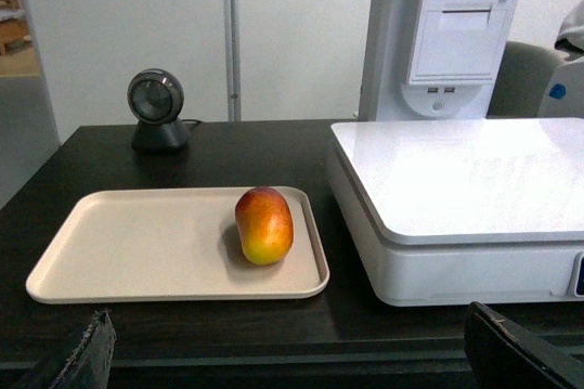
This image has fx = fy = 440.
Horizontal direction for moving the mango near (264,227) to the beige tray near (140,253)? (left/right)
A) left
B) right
A)
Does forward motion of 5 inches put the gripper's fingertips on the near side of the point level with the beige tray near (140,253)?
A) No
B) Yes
B)
